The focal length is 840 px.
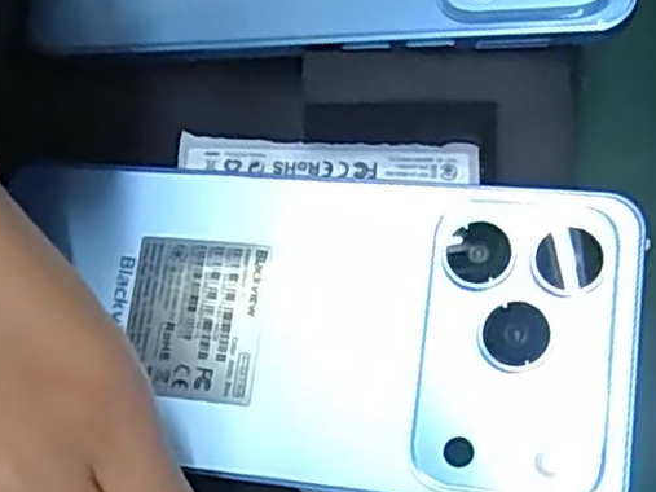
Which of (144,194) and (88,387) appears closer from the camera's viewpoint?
(88,387)

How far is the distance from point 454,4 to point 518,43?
1.9 centimetres

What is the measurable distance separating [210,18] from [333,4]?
0.033m

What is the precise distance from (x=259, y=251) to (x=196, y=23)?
66mm

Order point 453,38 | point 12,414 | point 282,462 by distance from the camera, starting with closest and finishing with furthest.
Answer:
point 12,414
point 282,462
point 453,38

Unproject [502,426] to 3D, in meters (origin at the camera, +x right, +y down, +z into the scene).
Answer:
(0.039, 0.041, 0.183)

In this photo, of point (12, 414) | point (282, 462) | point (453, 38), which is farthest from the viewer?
point (453, 38)

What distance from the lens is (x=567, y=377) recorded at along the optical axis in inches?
7.16

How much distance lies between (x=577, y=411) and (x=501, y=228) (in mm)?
45

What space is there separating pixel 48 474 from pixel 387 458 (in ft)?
0.250

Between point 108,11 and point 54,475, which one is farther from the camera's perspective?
point 108,11

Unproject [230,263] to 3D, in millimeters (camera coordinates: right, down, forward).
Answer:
(-24, 5, 208)

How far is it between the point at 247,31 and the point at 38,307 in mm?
107

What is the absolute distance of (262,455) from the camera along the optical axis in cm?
19.2

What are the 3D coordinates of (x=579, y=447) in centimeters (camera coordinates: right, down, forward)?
(5.5, 4.4, 17.8)

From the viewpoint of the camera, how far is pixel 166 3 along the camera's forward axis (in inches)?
9.19

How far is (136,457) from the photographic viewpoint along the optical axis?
0.505ft

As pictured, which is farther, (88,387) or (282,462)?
(282,462)

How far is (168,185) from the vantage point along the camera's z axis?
0.218 m

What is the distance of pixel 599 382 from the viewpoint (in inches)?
7.11

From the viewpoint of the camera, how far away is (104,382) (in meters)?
0.149

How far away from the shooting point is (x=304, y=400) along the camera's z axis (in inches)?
7.71

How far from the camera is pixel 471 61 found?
21.7 centimetres
